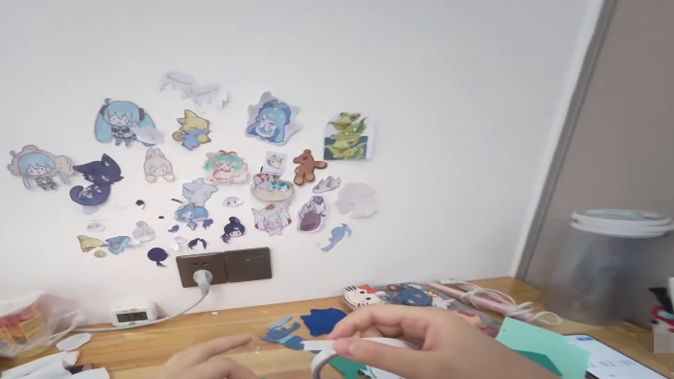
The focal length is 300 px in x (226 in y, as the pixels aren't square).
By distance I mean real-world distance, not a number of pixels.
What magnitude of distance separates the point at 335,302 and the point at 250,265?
198 millimetres

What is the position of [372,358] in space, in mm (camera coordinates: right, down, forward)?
(23, 132, 174)

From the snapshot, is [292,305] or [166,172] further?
[292,305]

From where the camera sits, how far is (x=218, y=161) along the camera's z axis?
0.470 m

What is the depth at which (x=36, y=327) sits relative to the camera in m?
0.326

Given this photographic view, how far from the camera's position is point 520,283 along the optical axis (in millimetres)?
765

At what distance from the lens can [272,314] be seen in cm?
52.4

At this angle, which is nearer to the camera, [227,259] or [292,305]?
[227,259]

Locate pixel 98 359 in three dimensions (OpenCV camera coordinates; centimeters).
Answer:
(-35.2, 34.4, 33.0)

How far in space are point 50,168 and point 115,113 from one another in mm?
148

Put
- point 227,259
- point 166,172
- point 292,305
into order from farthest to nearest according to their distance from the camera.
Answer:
1. point 292,305
2. point 227,259
3. point 166,172

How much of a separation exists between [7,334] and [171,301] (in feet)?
0.853

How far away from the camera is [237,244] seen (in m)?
0.507

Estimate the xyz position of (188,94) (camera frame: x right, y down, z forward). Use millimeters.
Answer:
(-211, -184, 433)

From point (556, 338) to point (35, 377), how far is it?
71.4 centimetres

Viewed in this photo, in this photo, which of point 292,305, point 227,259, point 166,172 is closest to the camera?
point 166,172

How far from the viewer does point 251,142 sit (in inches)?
19.17

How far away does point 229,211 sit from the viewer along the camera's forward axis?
493 mm

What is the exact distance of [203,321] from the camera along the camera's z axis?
477mm

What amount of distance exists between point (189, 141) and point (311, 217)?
26.8 cm

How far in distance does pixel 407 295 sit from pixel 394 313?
391 mm

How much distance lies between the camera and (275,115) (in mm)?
494
